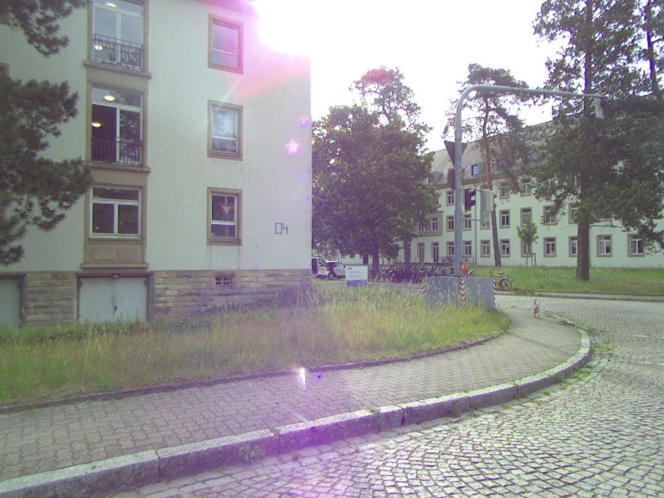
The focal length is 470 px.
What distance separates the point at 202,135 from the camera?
61.9 feet

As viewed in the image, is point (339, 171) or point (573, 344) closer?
point (573, 344)

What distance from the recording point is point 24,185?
1036cm

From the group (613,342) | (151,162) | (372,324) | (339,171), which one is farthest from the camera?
(339,171)

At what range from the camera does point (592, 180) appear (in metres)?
23.7

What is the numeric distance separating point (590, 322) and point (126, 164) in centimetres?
1568

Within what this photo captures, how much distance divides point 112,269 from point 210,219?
13.8 feet

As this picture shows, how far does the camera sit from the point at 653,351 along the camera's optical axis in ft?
28.0

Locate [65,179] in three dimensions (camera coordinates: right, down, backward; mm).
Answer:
(-6754, -1686, -11636)

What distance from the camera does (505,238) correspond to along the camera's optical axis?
197 feet

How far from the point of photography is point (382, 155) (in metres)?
32.6

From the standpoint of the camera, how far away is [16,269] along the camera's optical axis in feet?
50.1

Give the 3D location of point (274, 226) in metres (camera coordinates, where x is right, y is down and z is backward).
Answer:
(-2.53, -0.93, -20.62)

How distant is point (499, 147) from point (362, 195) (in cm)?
2092

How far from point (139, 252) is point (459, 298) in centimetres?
1168

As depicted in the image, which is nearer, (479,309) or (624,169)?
(479,309)

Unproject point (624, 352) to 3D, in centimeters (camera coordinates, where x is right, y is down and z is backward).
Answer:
(509, 174, -857)

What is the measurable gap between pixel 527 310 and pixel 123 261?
45.0 ft

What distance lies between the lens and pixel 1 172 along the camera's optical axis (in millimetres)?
11104

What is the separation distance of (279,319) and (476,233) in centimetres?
5854

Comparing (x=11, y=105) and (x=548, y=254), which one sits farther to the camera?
(x=548, y=254)

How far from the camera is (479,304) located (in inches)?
455

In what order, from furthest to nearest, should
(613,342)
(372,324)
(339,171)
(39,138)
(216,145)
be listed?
(339,171)
(216,145)
(39,138)
(613,342)
(372,324)
